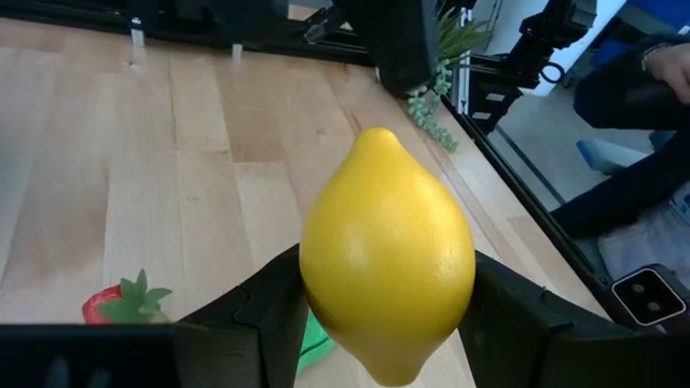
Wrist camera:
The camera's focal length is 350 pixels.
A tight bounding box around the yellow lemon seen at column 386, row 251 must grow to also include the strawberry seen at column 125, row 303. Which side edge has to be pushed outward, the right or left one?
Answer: left
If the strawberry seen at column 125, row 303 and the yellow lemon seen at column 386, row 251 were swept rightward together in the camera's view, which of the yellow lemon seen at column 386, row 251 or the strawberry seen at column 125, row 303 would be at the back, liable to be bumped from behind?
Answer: the strawberry
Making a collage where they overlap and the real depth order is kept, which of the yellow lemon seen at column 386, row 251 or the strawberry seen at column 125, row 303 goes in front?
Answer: the yellow lemon
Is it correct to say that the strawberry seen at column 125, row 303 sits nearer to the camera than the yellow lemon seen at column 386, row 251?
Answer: no
